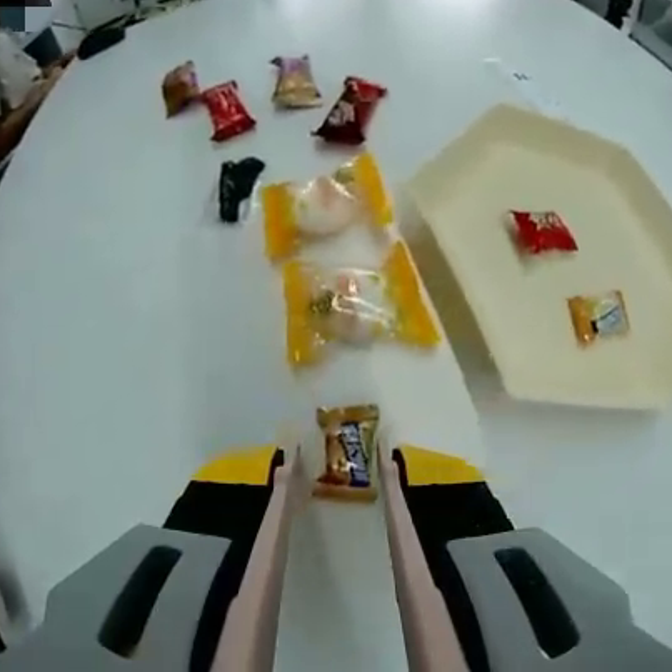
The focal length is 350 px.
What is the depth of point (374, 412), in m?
0.15
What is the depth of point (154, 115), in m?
0.27
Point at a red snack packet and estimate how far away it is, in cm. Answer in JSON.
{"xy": [541, 232], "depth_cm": 17.0}
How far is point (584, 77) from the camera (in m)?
0.30
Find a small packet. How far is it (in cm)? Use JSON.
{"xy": [349, 305], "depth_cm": 15.6}
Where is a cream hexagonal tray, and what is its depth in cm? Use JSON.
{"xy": [519, 160], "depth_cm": 21.2}
